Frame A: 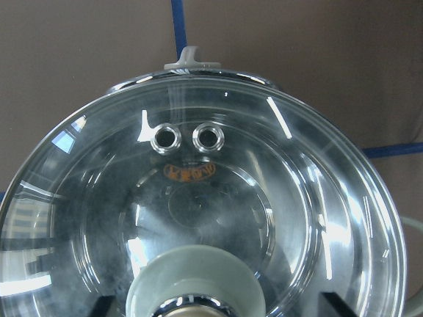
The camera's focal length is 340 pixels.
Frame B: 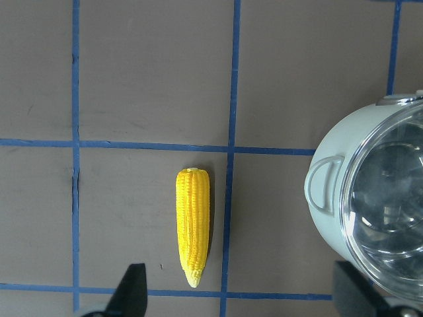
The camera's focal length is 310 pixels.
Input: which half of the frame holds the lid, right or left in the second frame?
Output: Right
